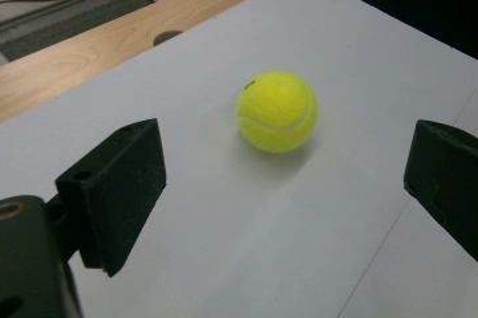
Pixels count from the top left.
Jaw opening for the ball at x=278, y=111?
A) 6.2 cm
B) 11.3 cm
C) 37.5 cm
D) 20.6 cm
A
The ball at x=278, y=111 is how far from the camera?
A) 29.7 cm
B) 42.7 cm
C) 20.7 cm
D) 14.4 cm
C
